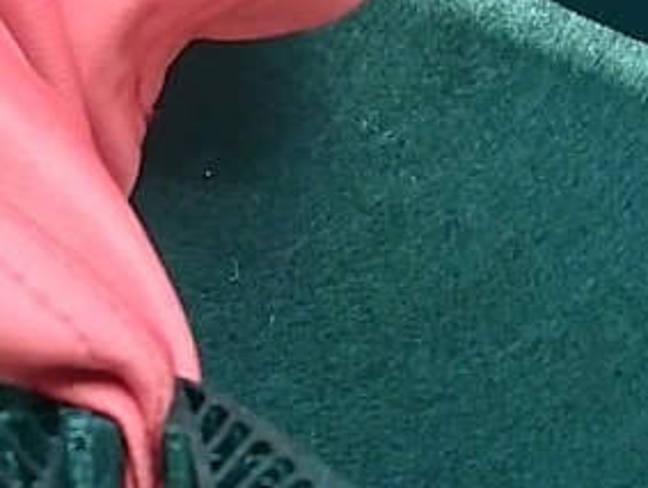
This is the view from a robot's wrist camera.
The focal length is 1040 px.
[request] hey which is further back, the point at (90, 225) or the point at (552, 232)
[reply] That's the point at (552, 232).
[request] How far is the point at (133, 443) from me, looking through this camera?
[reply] Estimated at 12.1 cm.
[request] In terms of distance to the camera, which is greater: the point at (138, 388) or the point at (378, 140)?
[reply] The point at (378, 140), I'd say.
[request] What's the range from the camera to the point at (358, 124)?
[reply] Somewhere near 22.9 cm.
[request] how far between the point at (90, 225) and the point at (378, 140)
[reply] I get 11.2 cm.
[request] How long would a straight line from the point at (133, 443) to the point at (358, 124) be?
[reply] About 12.2 cm, straight-line.
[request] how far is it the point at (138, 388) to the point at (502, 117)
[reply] Roughly 14.1 cm.
